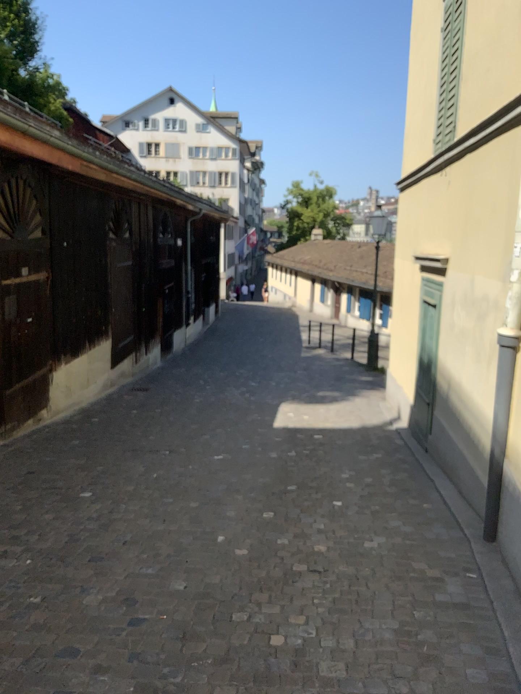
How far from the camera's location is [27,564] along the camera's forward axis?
354 cm

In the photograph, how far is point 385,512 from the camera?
4473 mm

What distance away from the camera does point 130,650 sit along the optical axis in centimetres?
260

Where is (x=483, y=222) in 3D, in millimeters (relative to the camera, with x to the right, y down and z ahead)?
(1694, -939, 4473)

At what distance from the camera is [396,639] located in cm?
269

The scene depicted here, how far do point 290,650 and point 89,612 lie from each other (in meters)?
1.04

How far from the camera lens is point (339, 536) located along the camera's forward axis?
13.1 ft

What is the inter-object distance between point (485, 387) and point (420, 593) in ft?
5.23

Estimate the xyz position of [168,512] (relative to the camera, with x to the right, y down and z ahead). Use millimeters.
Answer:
(-716, 1285, 4484)

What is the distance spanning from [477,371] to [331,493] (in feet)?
5.22

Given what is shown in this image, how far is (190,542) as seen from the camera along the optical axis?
390 centimetres

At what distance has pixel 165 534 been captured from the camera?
4039 millimetres

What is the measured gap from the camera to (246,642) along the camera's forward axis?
2.68m

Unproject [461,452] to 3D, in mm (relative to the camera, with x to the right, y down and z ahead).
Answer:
(1587, 857, 4645)

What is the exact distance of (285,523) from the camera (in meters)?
4.26
